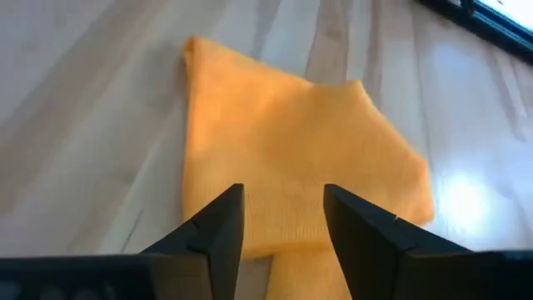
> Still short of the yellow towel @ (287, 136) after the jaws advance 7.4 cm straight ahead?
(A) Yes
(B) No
A
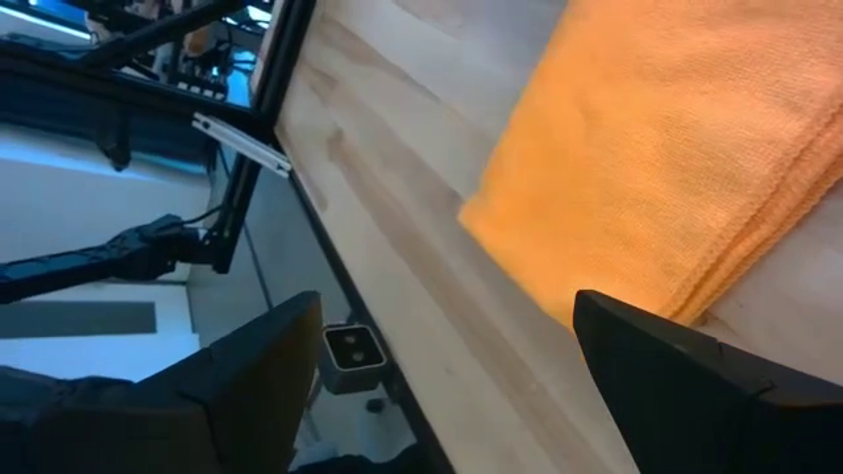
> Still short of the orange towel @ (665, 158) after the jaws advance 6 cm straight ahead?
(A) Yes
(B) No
A
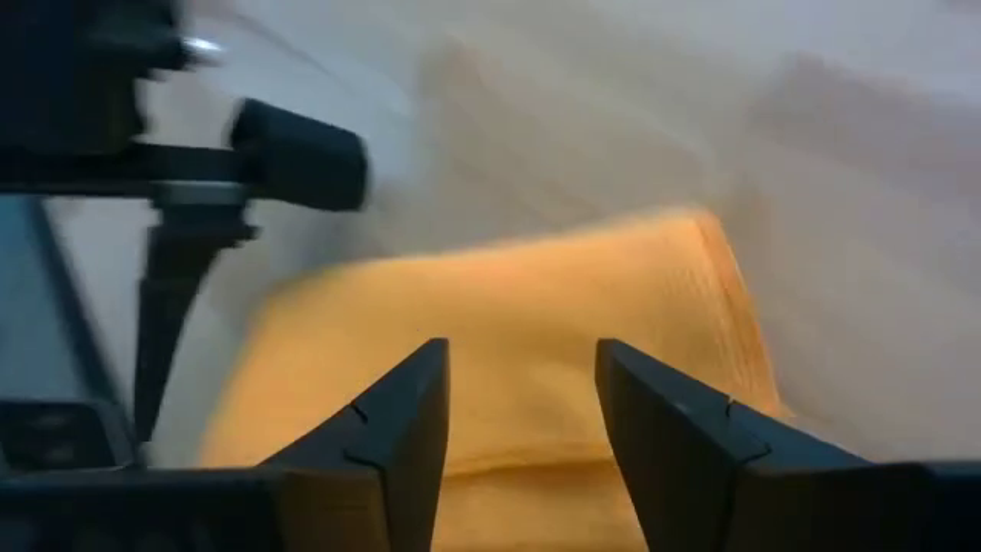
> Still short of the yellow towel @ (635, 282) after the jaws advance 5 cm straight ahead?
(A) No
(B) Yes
A
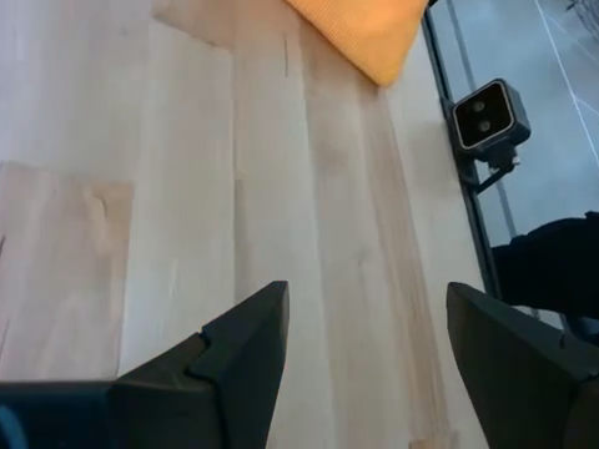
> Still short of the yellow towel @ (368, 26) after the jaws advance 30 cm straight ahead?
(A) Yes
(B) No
B
